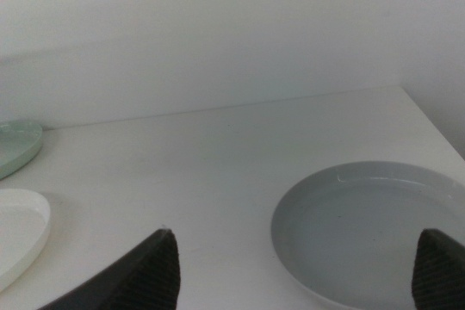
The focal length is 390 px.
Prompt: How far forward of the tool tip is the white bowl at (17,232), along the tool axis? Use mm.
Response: It's 248 mm.

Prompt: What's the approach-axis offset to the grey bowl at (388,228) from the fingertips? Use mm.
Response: 213 mm.

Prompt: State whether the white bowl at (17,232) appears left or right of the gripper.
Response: Pretty sure it's left.

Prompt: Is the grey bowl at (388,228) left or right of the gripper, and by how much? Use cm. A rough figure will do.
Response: My estimate is 10 cm right.

